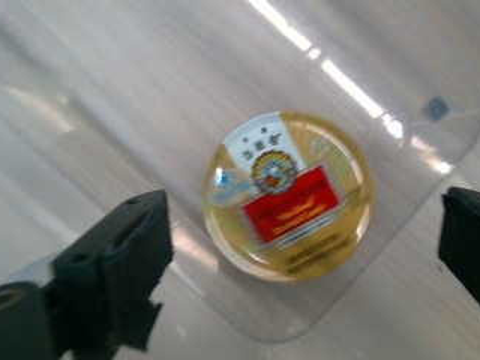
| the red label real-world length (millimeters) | 36 |
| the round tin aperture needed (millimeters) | 69 |
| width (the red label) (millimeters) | 15 |
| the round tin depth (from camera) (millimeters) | 133 |
